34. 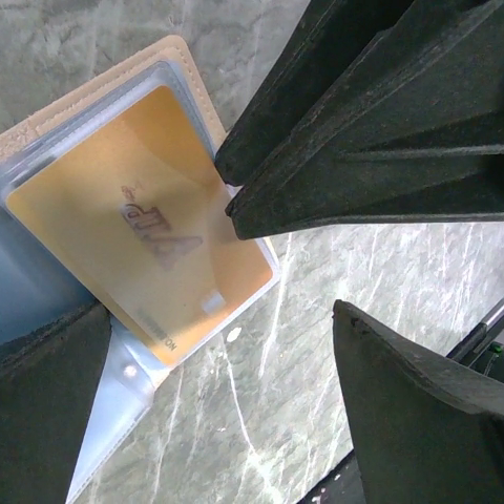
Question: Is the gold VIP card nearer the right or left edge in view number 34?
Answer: left

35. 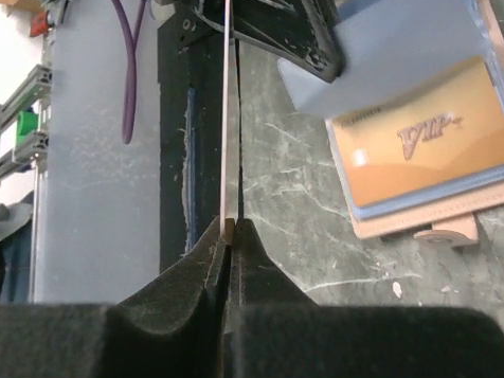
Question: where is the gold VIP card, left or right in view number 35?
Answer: right

